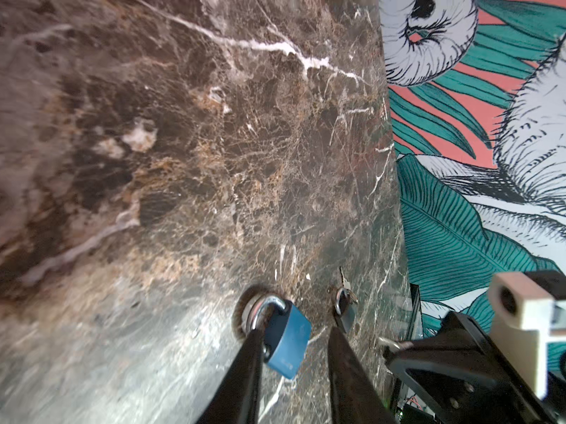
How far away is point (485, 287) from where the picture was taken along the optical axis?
56.0cm

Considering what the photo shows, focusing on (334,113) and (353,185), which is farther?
(353,185)

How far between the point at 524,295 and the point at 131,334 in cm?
25.3

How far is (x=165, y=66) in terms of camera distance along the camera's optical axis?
126mm

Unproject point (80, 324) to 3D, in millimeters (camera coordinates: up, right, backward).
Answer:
(-43, -83, -103)

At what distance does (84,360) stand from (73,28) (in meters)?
0.13

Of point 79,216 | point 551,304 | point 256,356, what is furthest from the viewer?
point 551,304

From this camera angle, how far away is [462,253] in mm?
556

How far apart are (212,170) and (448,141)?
519 mm

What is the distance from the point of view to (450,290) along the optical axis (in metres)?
0.62

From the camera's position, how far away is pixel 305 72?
22.5 cm

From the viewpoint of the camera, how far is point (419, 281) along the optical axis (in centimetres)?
65.8

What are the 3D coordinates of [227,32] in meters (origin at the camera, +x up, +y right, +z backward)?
(0.111, -0.036, -0.155)

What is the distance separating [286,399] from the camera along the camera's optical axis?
212 mm

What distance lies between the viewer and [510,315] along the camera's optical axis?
181 mm

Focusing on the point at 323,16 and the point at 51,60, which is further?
the point at 323,16

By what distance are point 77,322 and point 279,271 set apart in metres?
0.13
